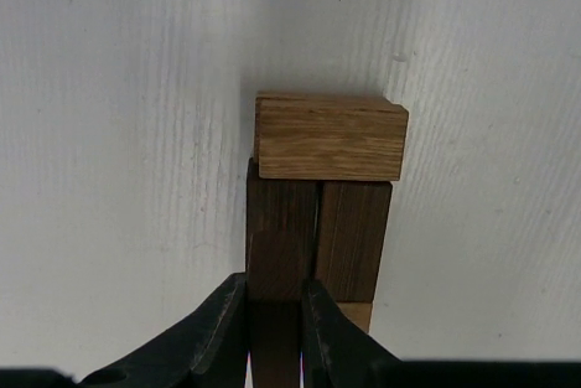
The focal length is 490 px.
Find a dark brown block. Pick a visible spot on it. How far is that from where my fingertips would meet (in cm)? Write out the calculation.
Where the fingertips would meet: at (277, 287), depth ≈ 14.9 cm
Dark brown block: at (353, 211), depth ≈ 20.8 cm
Forward = object depth − fingertip depth = 20.8 − 14.9 = 5.9 cm
Right of the fingertips ≈ 3.1 cm
Down from the fingertips ≈ -2.6 cm
Distance = √(forward² + right² + down²) = √(5.9² + 3.1² + (-2.6)²) = 7.2 cm
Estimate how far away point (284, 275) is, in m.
0.130
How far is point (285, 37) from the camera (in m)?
0.203
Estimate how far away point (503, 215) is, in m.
0.246
